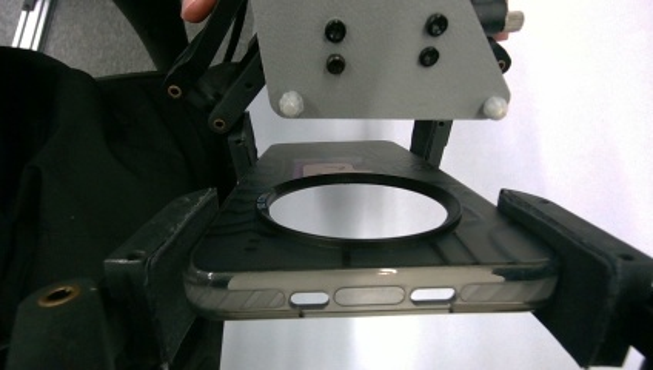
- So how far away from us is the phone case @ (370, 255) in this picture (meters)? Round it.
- 0.07 meters
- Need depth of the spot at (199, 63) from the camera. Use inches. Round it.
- 5 inches
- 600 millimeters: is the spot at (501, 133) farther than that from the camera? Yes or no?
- no
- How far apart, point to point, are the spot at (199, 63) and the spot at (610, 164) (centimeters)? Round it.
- 30 centimeters
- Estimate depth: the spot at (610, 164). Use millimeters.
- 257 millimeters
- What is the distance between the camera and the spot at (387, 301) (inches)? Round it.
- 3 inches
